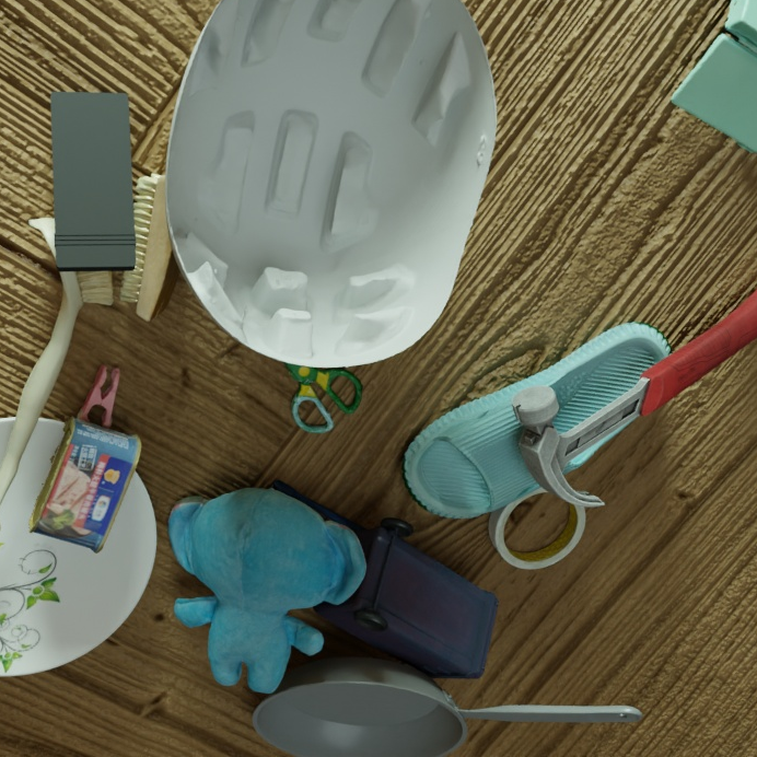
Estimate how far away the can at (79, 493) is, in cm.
80.9
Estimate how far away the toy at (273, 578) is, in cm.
88.1
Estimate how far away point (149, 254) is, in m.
0.76
